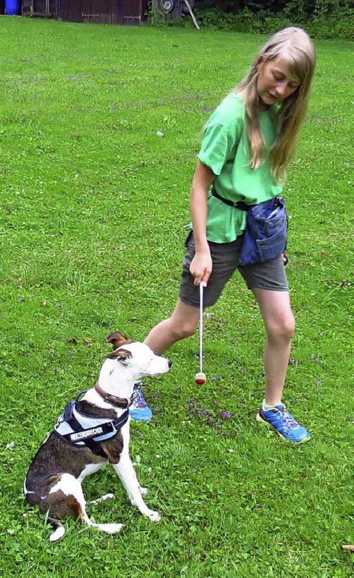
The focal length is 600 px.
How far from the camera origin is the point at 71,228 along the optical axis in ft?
20.1

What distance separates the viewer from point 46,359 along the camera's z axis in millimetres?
4117

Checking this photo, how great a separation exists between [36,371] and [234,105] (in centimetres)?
219

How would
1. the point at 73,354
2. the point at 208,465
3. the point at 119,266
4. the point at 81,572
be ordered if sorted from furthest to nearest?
the point at 119,266 → the point at 73,354 → the point at 208,465 → the point at 81,572

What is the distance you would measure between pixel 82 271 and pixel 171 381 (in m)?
1.70

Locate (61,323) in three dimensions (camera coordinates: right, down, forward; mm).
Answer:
(-881, 261, 4559)

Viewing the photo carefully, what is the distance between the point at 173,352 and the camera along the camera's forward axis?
433 centimetres

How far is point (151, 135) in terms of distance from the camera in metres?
8.91

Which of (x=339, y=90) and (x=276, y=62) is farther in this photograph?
(x=339, y=90)

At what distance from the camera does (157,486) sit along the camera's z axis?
3.14 metres

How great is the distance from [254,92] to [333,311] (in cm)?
258

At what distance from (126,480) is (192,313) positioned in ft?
3.27

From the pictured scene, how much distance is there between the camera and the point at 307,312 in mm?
4961

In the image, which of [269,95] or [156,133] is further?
[156,133]

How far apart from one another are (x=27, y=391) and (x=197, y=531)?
1.44 m

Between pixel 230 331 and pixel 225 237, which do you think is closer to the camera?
pixel 225 237

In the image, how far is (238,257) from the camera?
3.22 metres

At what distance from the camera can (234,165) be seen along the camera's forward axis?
2922 mm

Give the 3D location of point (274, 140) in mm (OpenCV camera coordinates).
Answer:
(493, -751, 3025)

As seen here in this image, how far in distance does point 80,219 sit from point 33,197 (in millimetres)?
754

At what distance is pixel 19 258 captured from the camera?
5461 millimetres

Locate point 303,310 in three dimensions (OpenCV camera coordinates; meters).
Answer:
(1.06, 0.18, 5.00)

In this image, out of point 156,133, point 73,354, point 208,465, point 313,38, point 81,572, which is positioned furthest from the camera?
point 313,38
